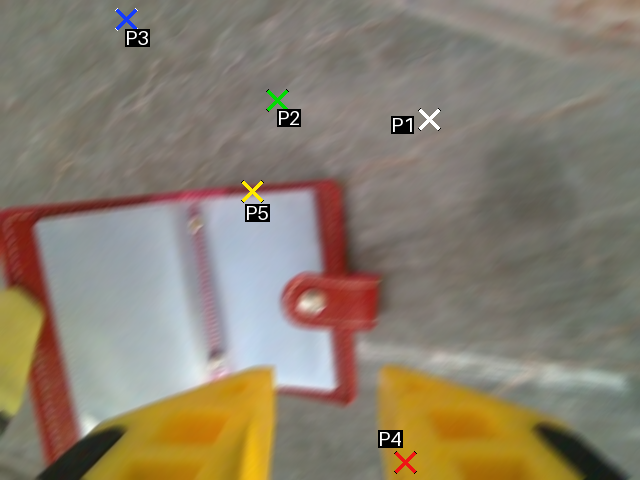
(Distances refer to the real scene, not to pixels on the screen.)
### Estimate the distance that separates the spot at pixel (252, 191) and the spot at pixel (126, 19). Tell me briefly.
Straight line: 12 centimetres.

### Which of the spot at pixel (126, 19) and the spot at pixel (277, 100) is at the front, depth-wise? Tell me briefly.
I'd say the spot at pixel (277, 100).

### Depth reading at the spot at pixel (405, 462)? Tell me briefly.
The spot at pixel (405, 462) sits about 7 centimetres away.

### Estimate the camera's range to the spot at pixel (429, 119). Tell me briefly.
15 centimetres or so.

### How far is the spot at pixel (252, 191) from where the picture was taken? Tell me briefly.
It's roughly 19 centimetres from the lens.

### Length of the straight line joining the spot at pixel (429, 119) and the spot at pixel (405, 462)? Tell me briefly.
I'd say 12 centimetres.

